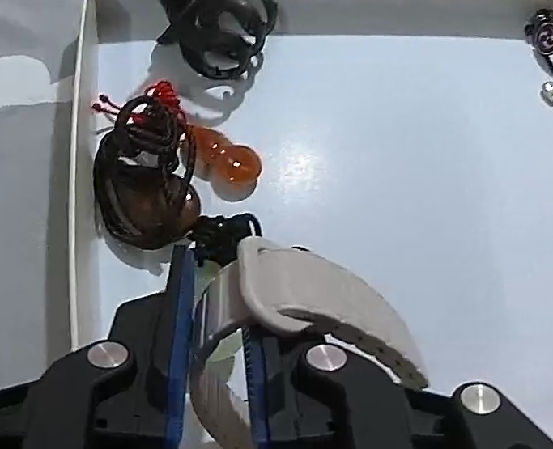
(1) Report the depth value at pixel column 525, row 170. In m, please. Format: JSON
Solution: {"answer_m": 0.22}
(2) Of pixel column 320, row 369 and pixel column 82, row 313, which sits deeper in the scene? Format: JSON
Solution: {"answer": "pixel column 82, row 313"}
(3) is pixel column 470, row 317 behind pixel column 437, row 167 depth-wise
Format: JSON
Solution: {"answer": false}
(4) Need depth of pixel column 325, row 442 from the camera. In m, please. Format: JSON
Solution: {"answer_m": 0.07}
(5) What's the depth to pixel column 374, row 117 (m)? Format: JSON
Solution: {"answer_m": 0.22}
